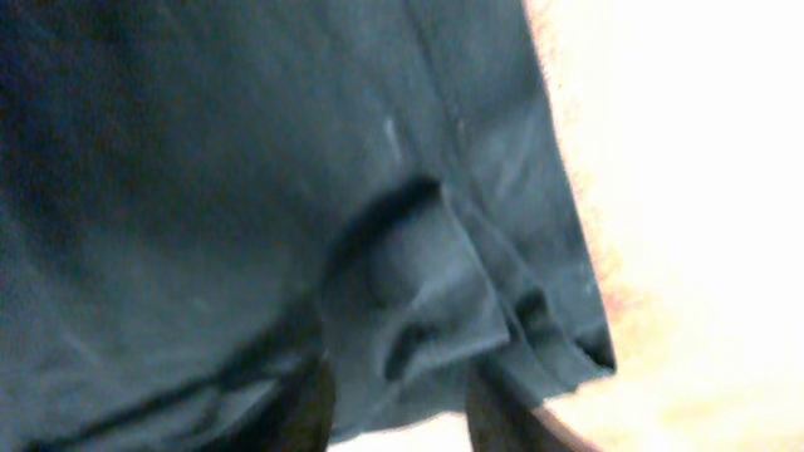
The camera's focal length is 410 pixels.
In this picture, the shirt at <228, 188> is left of the gripper or right? Return JSON. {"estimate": "left"}
Along the approach axis only, how far from the fingertips to the shirt at <228, 188> (cm)? Return JSON. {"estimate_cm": 4.7}
